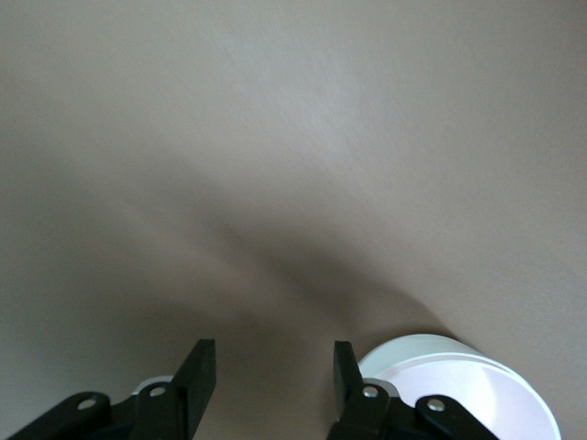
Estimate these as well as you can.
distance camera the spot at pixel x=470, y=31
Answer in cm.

around 19.6 cm

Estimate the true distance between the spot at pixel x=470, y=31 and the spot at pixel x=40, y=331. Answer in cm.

around 32.1 cm

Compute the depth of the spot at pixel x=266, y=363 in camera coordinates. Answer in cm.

around 23.3 cm

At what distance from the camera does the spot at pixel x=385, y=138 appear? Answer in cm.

around 20.7 cm

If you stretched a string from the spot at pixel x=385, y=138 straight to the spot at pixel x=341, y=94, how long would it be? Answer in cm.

around 3.6 cm

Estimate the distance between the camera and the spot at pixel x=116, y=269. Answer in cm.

around 22.3 cm

